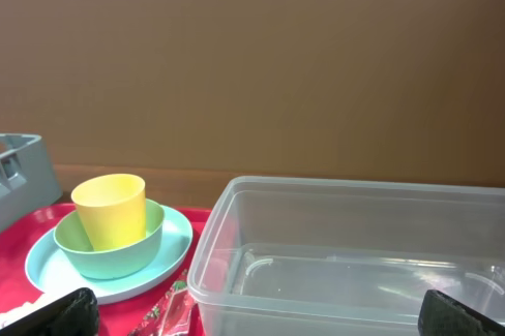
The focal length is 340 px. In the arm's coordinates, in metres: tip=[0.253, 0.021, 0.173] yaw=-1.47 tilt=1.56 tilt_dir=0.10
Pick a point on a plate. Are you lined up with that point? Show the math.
Plate: at (53, 276)
Spot straight below the gripper: below the image
Gap right in the image ≈ -0.221 m
Gap up in the image ≈ 0.209 m
Image right, in the arm's axes = (cos(yaw), sin(yaw)) = (cos(-1.47), sin(-1.47)) = (0.101, -0.995)
Image up, in the arm's axes = (-sin(yaw), cos(yaw)) = (0.995, 0.101)
Move = gap right × image right + gap up × image up = -0.221 × (0.101, -0.995) + 0.209 × (0.995, 0.101) = (0.186, 0.241) m
Target = tip + move = (0.253, 0.021) + (0.186, 0.241) = (0.439, 0.262) m
Distance to move = √(0.186² + 0.241²) = 0.304 m
Lined up (within 0.02 m)? 0.304 ≥ 0.02, so no
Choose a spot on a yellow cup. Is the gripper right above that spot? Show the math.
Yellow cup: at (109, 196)
Spot straight below the gripper: below the image
Gap right in the image ≈ -0.165 m
Gap up in the image ≈ 0.256 m
Image right, in the arm's axes = (cos(yaw), sin(yaw)) = (cos(-1.47), sin(-1.47)) = (0.101, -0.995)
Image up, in the arm's axes = (-sin(yaw), cos(yaw)) = (0.995, 0.101)
Move = gap right × image right + gap up × image up = -0.165 × (0.101, -0.995) + 0.256 × (0.995, 0.101) = (0.238, 0.190) m
Target = tip + move = (0.253, 0.021) + (0.238, 0.190) = (0.491, 0.211) m
Distance to move = √(0.238² + 0.190²) = 0.305 m
Lined up (within 0.02 m)? 0.305 ≥ 0.02, so no
